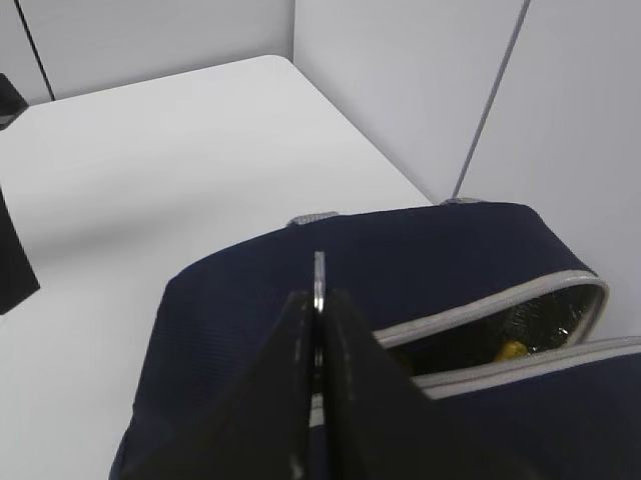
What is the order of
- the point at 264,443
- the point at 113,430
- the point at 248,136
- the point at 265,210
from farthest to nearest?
the point at 248,136, the point at 265,210, the point at 113,430, the point at 264,443

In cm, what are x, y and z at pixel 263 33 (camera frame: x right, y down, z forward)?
(-9.5, -30.3, 79.2)

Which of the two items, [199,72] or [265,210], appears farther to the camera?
[199,72]

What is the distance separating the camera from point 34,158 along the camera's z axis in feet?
1.96

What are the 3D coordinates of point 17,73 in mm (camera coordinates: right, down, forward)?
(-395, -192, 640)

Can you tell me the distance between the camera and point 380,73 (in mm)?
609

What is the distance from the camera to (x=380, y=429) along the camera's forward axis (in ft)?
0.21

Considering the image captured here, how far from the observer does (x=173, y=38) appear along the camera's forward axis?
0.72 m

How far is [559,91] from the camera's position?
390mm

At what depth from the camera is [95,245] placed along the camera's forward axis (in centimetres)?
50.6

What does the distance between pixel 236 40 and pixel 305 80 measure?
12.7cm

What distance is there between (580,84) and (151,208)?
43.0 centimetres

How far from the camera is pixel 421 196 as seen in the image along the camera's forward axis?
22.92 inches

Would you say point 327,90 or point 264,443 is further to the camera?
point 327,90

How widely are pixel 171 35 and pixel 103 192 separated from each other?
28.2cm

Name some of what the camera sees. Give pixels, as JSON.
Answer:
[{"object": "metal zipper ring", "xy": [321, 275]}]

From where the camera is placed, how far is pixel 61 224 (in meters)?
0.52

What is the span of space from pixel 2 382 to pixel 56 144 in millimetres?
326
